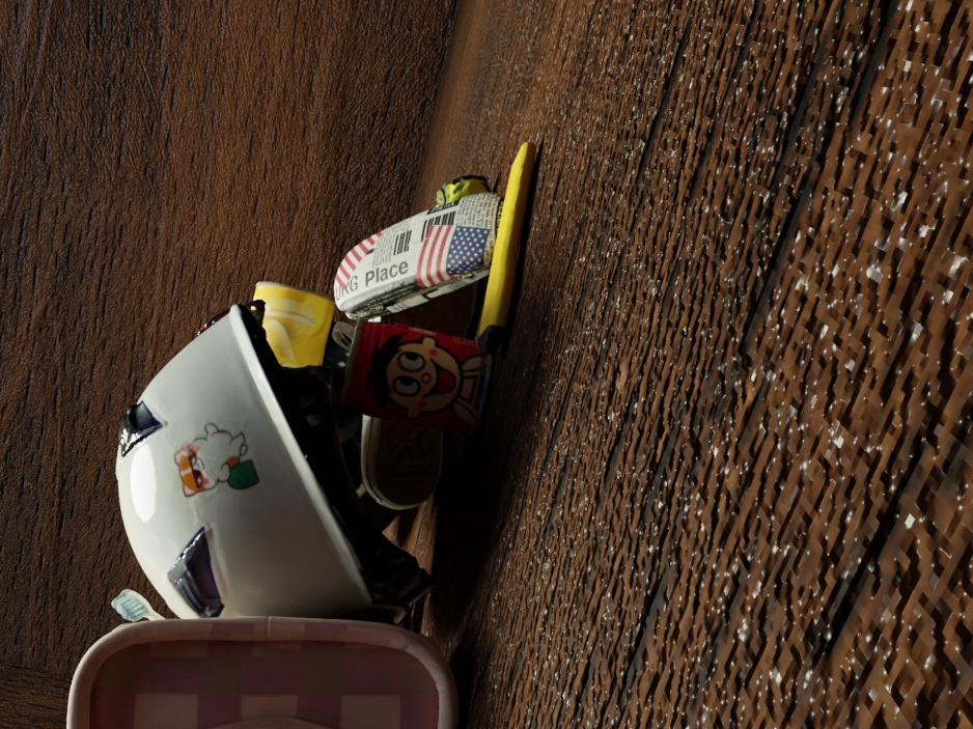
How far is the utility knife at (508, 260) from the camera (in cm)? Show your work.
Edge pixels: (527, 142), (488, 351)
True size across the line of sight ≈ 13.9 cm
Size in the image = √((527 - 488)² + (351 - 142)²) = 213 px
Focal length ≈ 950 px
Distance from the camera = focal length · true size / size in the image = 950 · 13.9 / 213 = 62.0 cm
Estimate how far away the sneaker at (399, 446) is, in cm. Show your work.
Edge pixels: (437, 297), (389, 510)
True size across the line of sight ≈ 18.2 cm
Size in the image = √((437 - 389)² + (510 - 297)²) = 218 px
Distance from the camera = focal length · true size / size in the image = 950 · 18.2 / 218 = 79.3 cm
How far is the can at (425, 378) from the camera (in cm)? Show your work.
Edge pixels: (347, 363), (485, 393)
True size across the line of sight ≈ 9.6 cm
Size in the image = √((485 - 347)² + (393 - 363)²) = 141 px
Distance from the camera = focal length · true size / size in the image = 950 · 9.6 / 141 = 64.7 cm
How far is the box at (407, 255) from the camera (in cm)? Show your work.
Edge pixels: (333, 292), (496, 228)
True size across the line of sight ≈ 12.9 cm
Size in the image = √((496 - 333)² + (292 - 228)²) = 175 px
Distance from the camera = focal length · true size / size in the image = 950 · 12.9 / 175 = 70.0 cm
